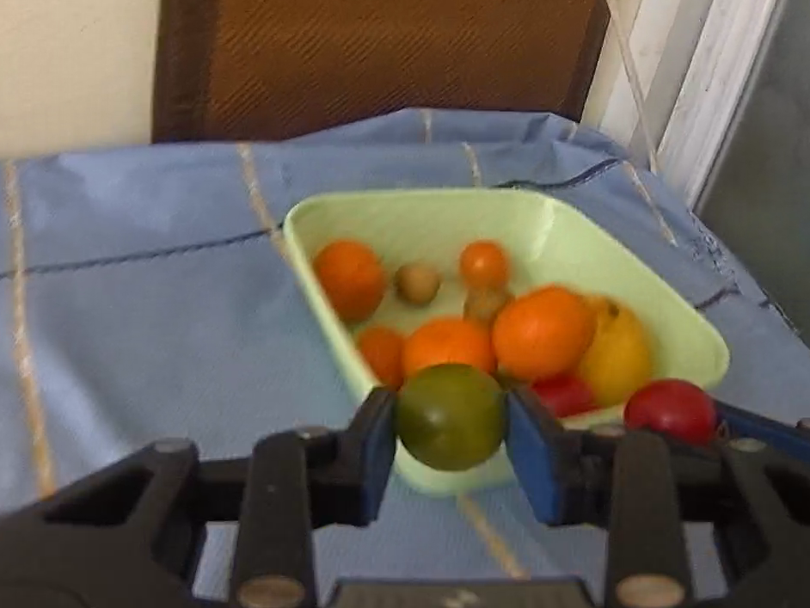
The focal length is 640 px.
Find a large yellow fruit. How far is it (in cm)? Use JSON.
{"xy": [618, 362], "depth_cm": 25.8}
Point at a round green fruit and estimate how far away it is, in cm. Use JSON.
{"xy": [451, 416], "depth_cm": 14.3}
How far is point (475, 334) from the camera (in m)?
0.25
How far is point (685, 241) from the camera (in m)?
0.50
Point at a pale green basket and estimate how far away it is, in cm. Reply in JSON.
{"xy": [552, 242], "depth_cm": 37.2}
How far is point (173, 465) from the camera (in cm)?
8.7
